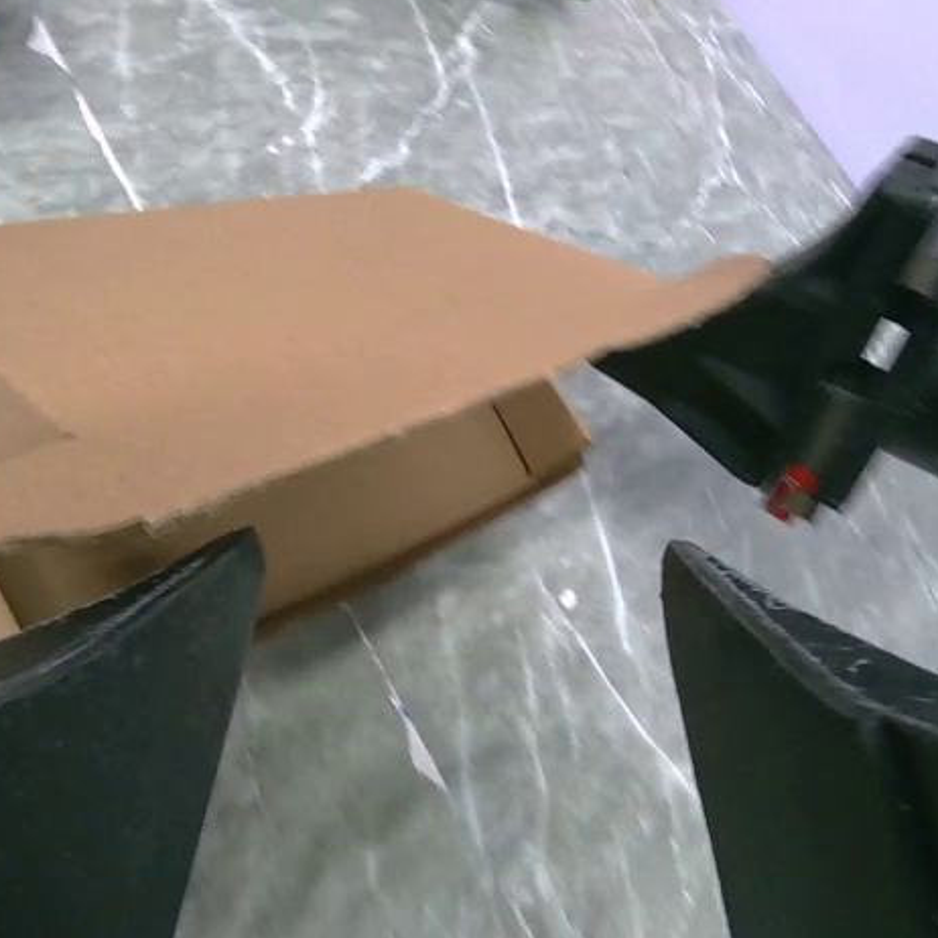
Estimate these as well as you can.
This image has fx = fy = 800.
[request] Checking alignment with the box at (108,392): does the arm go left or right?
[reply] Left
